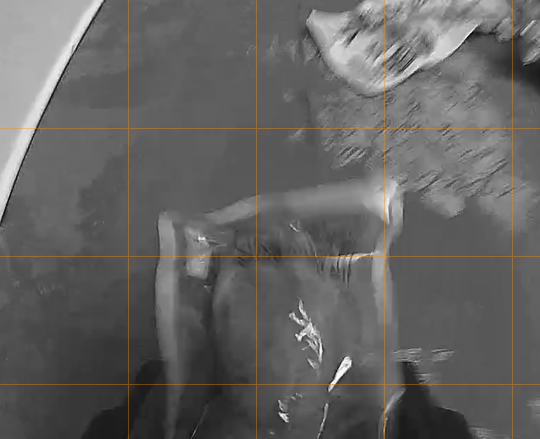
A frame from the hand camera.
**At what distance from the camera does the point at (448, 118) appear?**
~0.199m

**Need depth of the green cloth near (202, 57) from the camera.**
~0.225m

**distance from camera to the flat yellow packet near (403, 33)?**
~0.223m

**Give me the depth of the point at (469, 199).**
~0.171m

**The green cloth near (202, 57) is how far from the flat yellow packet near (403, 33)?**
~0.112m

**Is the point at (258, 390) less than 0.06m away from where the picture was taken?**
nope

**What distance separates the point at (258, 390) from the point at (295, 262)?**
~0.034m

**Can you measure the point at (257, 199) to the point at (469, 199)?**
~0.089m

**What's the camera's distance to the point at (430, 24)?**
~0.233m

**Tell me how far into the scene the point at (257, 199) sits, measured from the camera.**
~0.165m

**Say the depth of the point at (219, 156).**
~0.183m

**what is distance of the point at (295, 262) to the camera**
~0.111m

